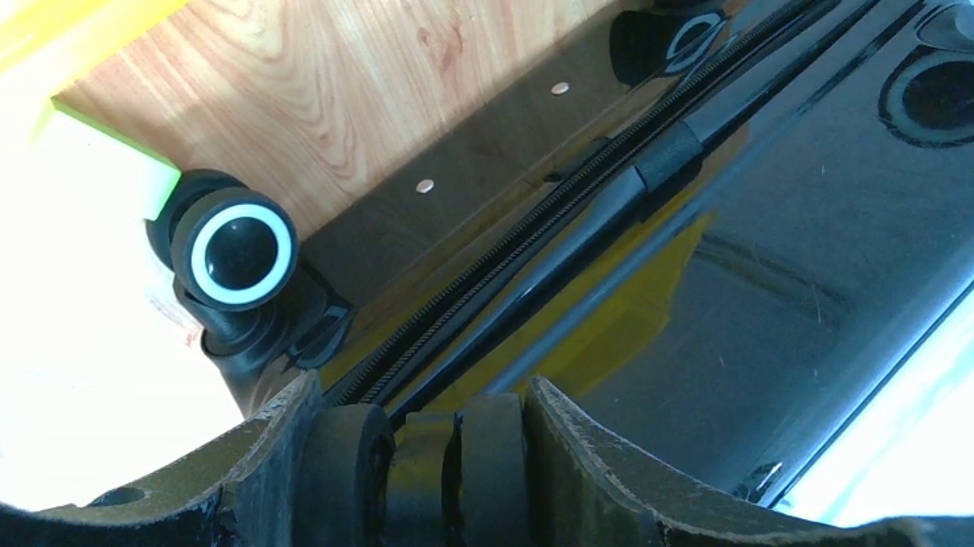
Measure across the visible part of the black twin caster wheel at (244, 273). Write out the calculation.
True size ≈ 5.7 cm
Edge pixels: (190, 311), (296, 239)
Size in pixels = sqrt((296 - 190)^2 + (311 - 239)^2) = 128 px
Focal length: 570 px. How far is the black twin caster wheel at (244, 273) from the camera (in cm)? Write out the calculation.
Depth = focal length * true size / size in pixels = 570 * 5.7 / 128 = 25.4 cm
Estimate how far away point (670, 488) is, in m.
0.080
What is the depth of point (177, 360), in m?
0.311
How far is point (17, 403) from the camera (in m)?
0.275
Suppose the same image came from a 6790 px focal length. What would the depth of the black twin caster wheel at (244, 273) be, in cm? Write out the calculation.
Depth = focal length * true size / size in pixels = 6790 * 5.7 / 128 = 302.4 cm
